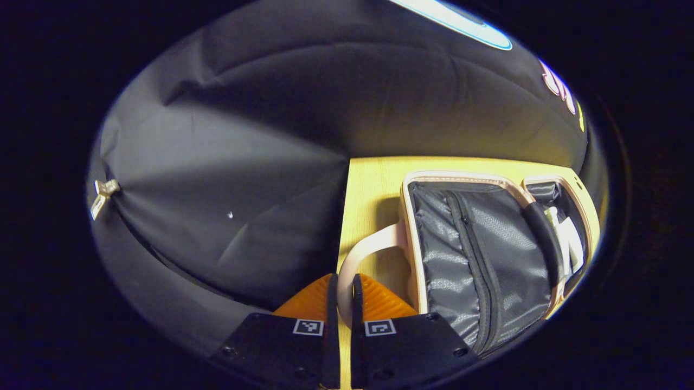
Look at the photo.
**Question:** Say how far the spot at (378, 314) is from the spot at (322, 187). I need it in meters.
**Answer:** 0.357 meters

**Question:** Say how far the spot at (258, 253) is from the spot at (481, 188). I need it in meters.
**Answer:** 0.462 meters

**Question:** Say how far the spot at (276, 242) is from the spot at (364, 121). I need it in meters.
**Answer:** 0.333 meters

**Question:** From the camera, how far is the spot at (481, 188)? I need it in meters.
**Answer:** 0.226 meters

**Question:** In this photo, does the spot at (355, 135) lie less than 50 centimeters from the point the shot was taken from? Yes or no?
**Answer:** yes

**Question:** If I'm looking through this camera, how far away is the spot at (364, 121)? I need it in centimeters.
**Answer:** 28.5 centimeters

